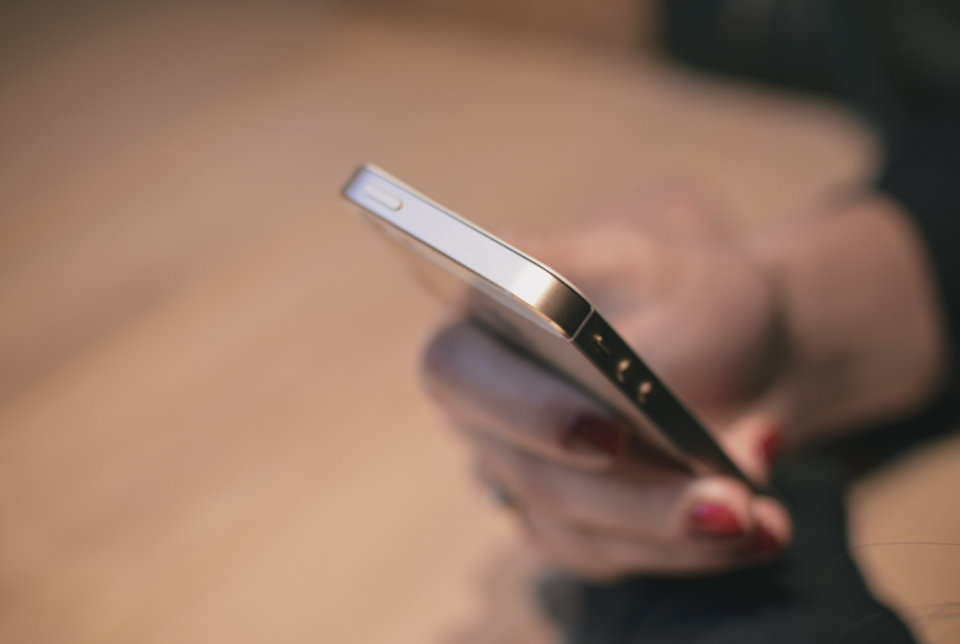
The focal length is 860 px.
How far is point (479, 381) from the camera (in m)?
0.210
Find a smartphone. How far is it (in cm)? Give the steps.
Pixel: (535, 318)
Edge pixels: (355, 176), (773, 494)
Size in pixels = sqrt((773 - 355)^2 + (494 - 176)^2) = 525 px
Real size: about 9.5 cm
Distance from the camera = focal length * real size / size in pixels = 860 * 9.5 / 525 = 15.6 cm
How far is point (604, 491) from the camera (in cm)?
21.9
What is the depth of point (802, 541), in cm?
21.9
